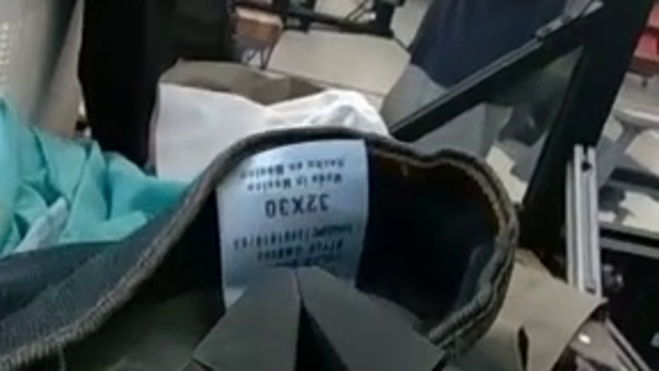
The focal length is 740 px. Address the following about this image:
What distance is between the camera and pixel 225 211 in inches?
5.80

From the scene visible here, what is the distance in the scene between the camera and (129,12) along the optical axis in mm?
373

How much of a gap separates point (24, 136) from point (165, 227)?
7.83 inches

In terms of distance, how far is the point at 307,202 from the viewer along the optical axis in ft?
0.498

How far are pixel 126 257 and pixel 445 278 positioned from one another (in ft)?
0.226

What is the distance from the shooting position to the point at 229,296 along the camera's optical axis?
5.75 inches

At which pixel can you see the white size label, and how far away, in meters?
[298,218], 0.151 meters

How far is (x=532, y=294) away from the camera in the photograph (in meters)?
0.625

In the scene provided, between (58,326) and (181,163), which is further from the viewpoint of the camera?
(181,163)

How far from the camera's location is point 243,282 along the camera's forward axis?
14.7 centimetres

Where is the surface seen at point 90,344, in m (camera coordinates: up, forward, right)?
(-0.028, 0.126, -0.042)

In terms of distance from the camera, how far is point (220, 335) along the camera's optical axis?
0.080m

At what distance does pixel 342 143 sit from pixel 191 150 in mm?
296

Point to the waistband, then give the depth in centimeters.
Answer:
(474, 227), 16.6 centimeters

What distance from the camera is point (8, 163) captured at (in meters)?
0.280

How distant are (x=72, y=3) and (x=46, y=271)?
0.247 metres

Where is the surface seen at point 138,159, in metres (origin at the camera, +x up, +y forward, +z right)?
(0.015, 0.403, -0.107)

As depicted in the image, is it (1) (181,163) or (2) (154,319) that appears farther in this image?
(1) (181,163)
